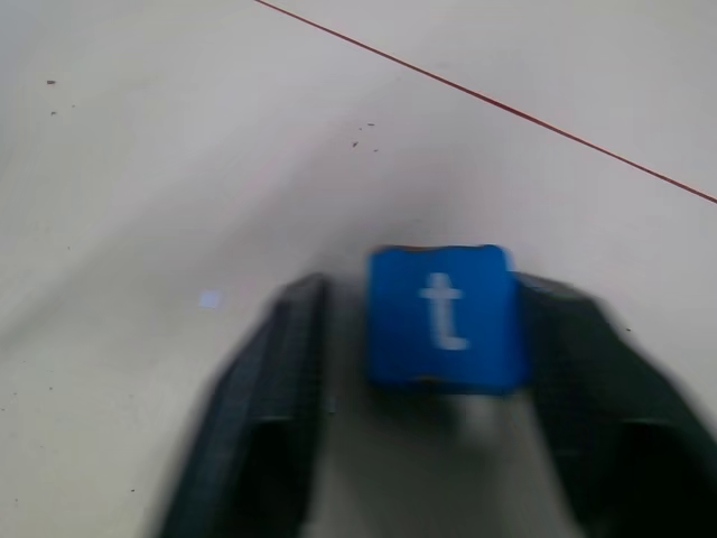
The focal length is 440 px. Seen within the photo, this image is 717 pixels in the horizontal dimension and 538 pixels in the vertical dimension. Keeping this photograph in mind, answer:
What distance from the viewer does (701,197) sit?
0.118 meters

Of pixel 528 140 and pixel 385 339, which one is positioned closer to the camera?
pixel 385 339

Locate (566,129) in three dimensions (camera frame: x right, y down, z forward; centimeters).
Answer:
(6.4, -4.2, 13.1)

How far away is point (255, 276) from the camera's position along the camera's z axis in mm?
111

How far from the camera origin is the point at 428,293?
0.095m

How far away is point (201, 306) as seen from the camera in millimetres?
108

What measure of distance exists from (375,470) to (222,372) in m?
0.036

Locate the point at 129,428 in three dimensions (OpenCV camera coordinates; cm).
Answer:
(-4.8, 3.4, 9.4)

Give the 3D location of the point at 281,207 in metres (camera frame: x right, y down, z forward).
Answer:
(-0.019, -0.017, 0.121)

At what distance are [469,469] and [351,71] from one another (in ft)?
0.408

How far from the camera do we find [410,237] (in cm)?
11.2

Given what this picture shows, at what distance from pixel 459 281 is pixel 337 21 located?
0.379ft

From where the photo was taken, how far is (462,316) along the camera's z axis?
0.301 ft

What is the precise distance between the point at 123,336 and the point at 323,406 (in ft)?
0.186

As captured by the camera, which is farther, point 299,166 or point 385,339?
point 299,166

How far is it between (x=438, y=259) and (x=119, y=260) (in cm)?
8.1

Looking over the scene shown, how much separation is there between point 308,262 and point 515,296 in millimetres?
50

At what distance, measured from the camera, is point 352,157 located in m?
0.129

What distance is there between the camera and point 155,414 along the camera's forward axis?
9.5cm

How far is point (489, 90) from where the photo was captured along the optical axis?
0.462ft

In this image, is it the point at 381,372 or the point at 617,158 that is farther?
the point at 617,158
